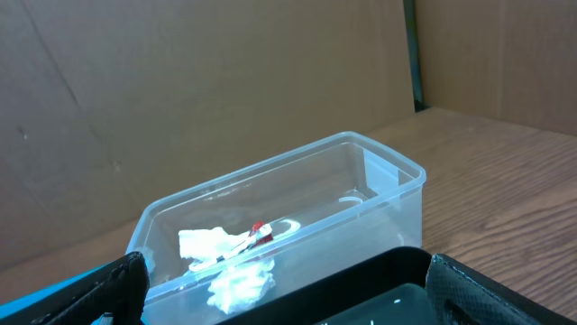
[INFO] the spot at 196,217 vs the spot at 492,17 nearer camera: The spot at 196,217.
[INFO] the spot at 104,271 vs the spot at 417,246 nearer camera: The spot at 104,271.
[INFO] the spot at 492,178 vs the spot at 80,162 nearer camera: The spot at 492,178.
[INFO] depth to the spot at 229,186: 42.3 centimeters.
